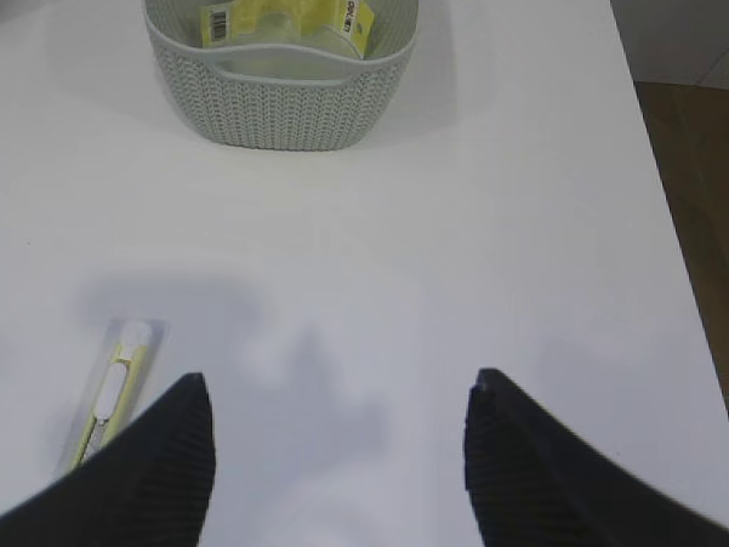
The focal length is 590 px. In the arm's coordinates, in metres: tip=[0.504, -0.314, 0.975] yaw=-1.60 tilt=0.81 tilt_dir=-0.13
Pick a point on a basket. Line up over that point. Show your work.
Basket: pixel (318, 113)
Going straight down, the gripper lands at: (292, 457)
Error right in the image ≈ 0.010 m
Error up in the image ≈ 0.186 m
Image right, in the arm's axes = (cos(yaw), sin(yaw)) = (cos(-1.60), sin(-1.60)) = (-0.029, -1.000)
Image up, in the arm's axes = (-sin(yaw), cos(yaw)) = (1.000, -0.029)
Move = error right × image right + error up × image up = 0.010 × (-0.029, -1.000) + 0.186 × (1.000, -0.029) = (0.186, -0.015) m
New position = tip + move = (0.504, -0.314) + (0.186, -0.015) = (0.690, -0.329) m
Length of the move = √(0.186² + (-0.015)²) = 0.187 m
Lined up before moving (within 0.02 m)? 0.187 ≥ 0.02, so no
